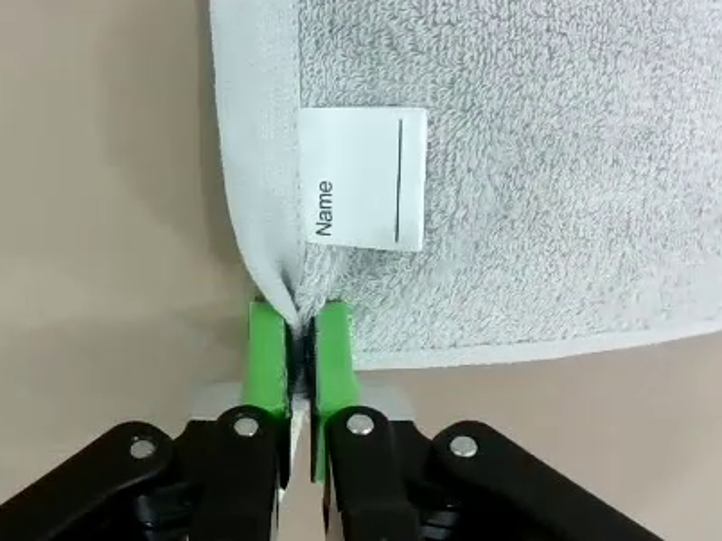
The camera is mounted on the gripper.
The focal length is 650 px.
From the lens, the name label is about 0.142 m away.
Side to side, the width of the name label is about 0.028 m.
